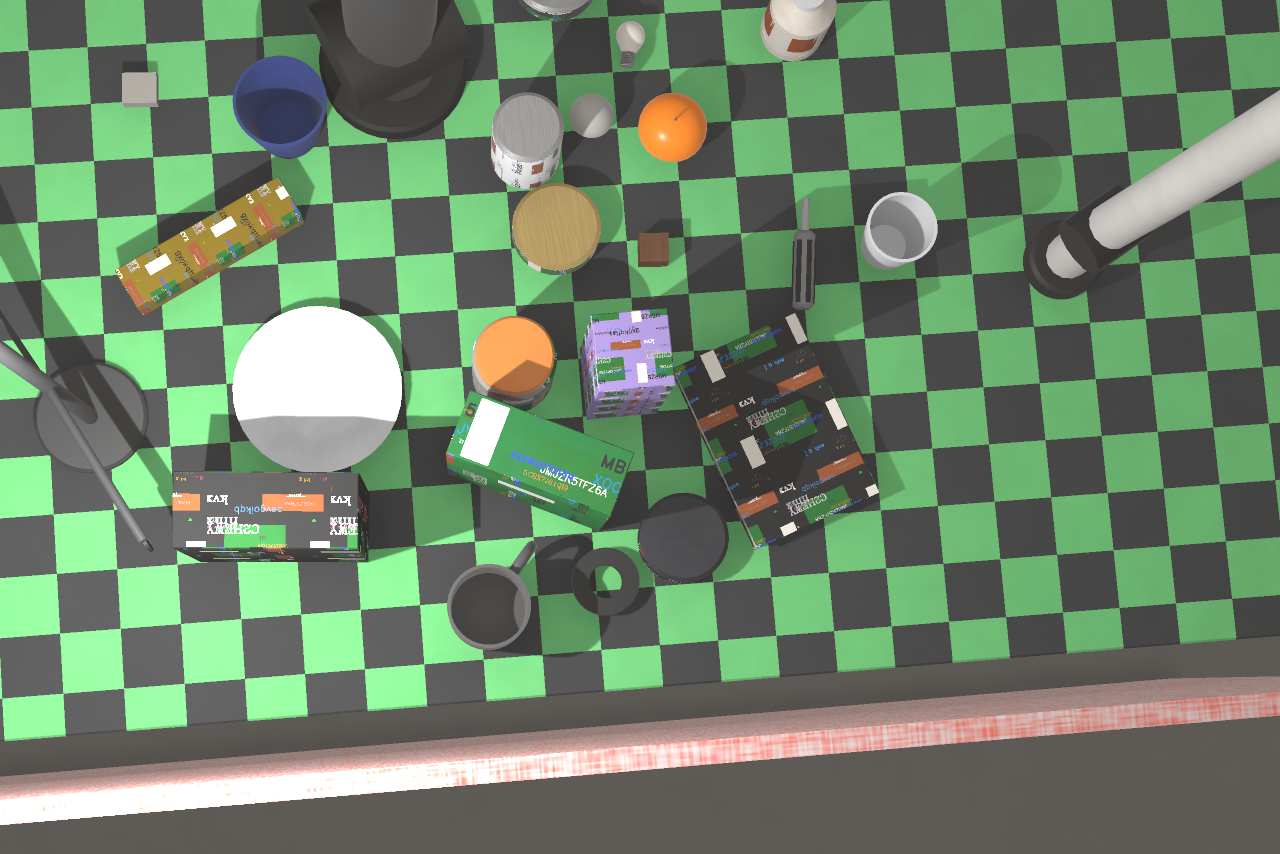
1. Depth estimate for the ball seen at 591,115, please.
2.21 metres
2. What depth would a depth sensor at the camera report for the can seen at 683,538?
2.17 metres
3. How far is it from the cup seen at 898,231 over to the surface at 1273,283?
0.38 metres
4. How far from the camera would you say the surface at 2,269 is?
2.19 metres
